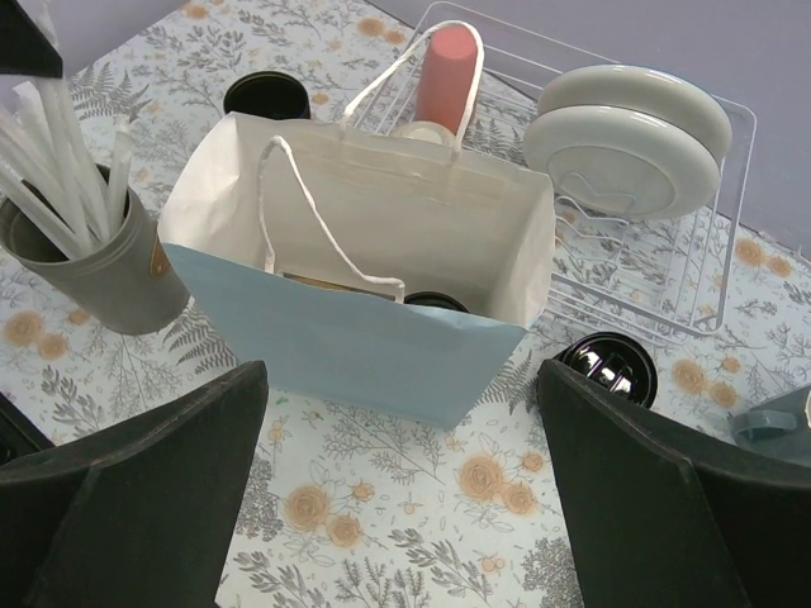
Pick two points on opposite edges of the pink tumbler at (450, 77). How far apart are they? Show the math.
Physical size ≈ 5.9 cm
Opposite edges: (422, 69), (471, 83)
Size in the image = √((471 − 422)² + (83 − 69)²) = 51 px
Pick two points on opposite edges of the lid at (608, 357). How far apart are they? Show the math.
Physical size ≈ 8.1 cm
Opposite edges: (580, 341), (656, 386)
Size in the image = √((656 − 580)² + (386 − 341)²) = 88 px
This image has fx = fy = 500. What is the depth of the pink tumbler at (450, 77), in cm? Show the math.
Depth = focal length × physical size / size in the image = 500 × 5.9 / 51 = 57.8 cm
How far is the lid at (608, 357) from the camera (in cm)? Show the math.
Depth = focal length × physical size / size in the image = 500 × 8.1 / 88 = 46.0 cm
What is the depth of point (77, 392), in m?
0.50
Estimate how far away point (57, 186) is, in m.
0.42
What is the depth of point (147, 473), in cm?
8.2
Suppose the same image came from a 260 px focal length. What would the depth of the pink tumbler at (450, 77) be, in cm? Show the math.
Depth = focal length × physical size / size in the image = 260 × 5.9 / 51 = 30.1 cm
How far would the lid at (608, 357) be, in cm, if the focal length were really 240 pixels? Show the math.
Depth = focal length × physical size / size in the image = 240 × 8.1 / 88 = 22.1 cm
